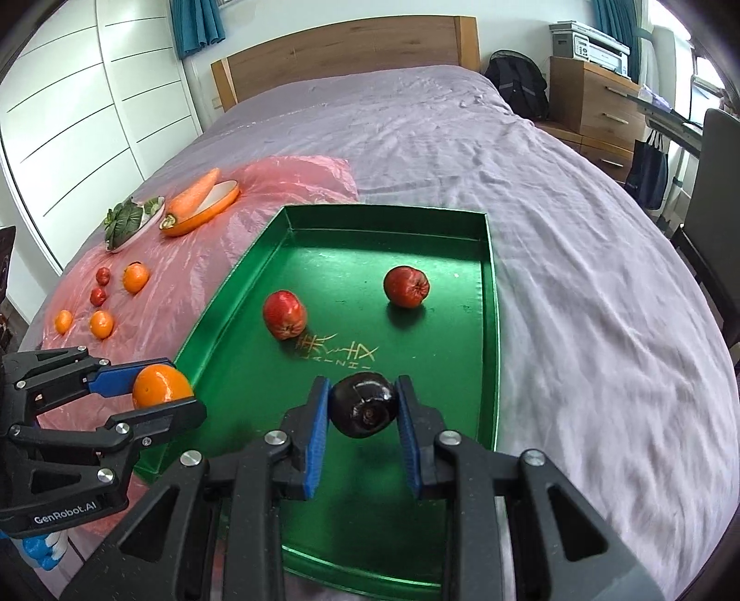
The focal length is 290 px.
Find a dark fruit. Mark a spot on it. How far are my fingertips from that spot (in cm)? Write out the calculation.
Where the fingertips would meet: at (363, 388), depth: about 12.9 cm
Dark fruit: at (363, 405), depth: about 10.5 cm
Forward = object depth - fingertip depth = 10.5 - 12.9 = -2.4 cm
Right of the fingertips: about 0.0 cm
Down from the fingertips: about 0.0 cm
Total distance = sqrt(forward^2 + right^2 + down^2) = sqrt((-2.4)^2 + 0.0^2 + 0.0^2) = 2.4 cm
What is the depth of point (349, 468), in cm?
15.0
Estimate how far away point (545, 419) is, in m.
0.140
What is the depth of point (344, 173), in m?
0.371
